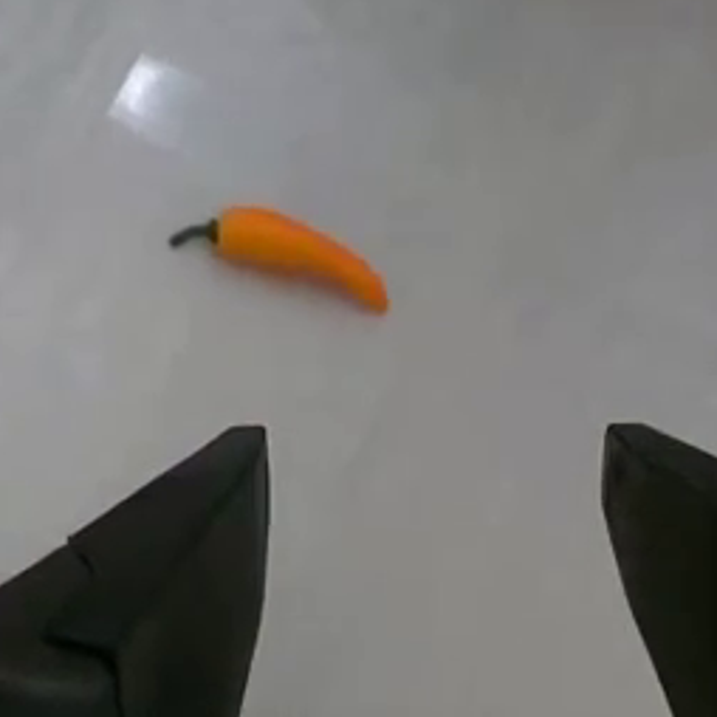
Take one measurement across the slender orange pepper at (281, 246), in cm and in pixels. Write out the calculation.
Real size ≈ 5.1 cm
Opposite edges: (208, 222), (382, 280)
Apparent size = √((382 - 208)² + (280 - 222)²) = 183 px
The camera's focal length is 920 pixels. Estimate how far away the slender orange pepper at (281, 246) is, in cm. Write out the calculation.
Depth = focal length · real size / apparent size = 920 · 5.1 / 183 = 25.6 cm
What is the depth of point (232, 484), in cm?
8.8
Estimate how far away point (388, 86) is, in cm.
28.5
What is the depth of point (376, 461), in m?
0.246
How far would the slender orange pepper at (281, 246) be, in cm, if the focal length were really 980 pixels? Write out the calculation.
Depth = focal length · real size / apparent size = 980 · 5.1 / 183 = 27.3 cm
